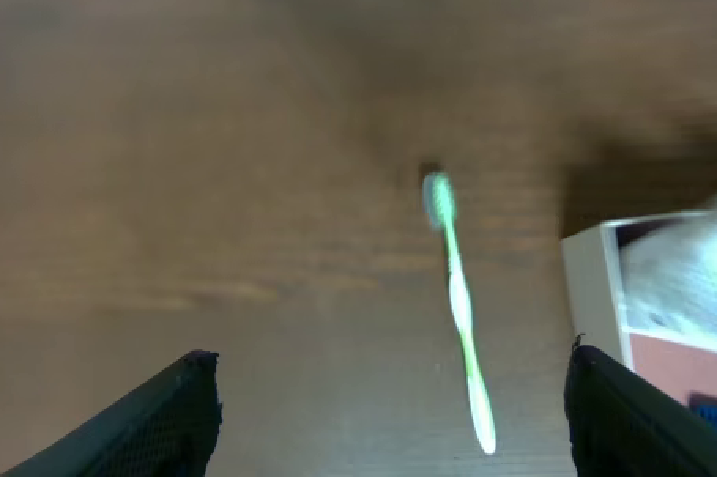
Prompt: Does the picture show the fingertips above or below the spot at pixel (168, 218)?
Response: Below.

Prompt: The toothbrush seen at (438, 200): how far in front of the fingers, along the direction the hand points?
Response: ~265 mm.

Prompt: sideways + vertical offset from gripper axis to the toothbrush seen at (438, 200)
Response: 41 mm right and 97 mm down.

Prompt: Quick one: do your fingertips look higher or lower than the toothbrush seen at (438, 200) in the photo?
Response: Lower.

